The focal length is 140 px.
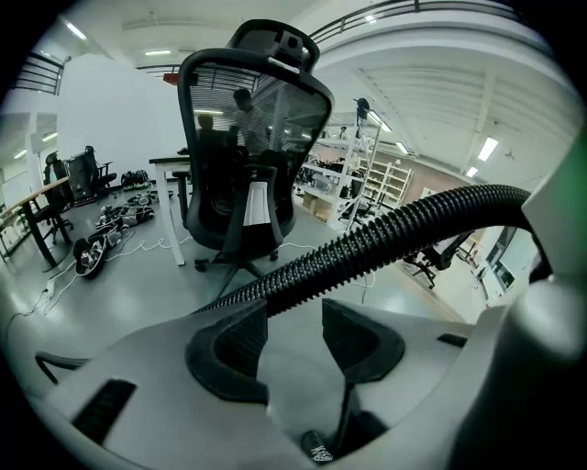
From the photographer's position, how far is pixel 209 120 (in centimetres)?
29.6

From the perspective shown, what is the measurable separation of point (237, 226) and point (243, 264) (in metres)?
0.481

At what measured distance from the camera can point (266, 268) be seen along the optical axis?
108.4 cm

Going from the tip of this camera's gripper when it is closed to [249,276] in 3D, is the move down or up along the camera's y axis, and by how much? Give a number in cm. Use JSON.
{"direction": "down", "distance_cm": 27.4}

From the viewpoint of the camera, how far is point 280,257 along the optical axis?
1234 mm

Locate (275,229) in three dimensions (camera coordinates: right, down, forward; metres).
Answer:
(-0.073, -0.015, 0.571)

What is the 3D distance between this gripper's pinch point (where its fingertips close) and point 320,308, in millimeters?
886

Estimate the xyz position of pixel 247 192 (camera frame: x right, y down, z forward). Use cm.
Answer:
(-15.4, -13.6, 44.2)

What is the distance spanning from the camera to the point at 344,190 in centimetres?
212.0

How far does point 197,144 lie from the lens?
0.323 m

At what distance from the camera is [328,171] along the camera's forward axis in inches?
75.01

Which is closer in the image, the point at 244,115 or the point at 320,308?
the point at 244,115

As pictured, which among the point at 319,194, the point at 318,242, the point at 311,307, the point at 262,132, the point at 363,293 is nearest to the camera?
the point at 262,132

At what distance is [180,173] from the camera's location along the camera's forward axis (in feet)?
1.517

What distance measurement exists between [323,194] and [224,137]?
1.869 metres

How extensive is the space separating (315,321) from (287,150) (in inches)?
36.48

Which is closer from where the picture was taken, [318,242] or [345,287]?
[345,287]

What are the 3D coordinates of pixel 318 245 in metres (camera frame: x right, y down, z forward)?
(0.282, 0.143, 1.509)

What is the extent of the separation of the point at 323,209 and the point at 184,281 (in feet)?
6.788

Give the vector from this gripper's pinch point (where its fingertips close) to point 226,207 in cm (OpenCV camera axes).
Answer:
(-26.0, -14.7, 37.6)

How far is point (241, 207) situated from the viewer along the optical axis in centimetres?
46.1

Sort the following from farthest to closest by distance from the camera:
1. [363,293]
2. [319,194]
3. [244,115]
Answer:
[319,194]
[363,293]
[244,115]

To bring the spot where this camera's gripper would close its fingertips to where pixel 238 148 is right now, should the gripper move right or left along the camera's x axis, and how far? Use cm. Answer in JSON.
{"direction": "left", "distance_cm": 18.9}

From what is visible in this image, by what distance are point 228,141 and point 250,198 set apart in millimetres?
202

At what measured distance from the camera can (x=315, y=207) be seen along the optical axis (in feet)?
7.820

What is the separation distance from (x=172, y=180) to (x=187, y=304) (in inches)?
144.64

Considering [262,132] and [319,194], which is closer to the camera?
[262,132]
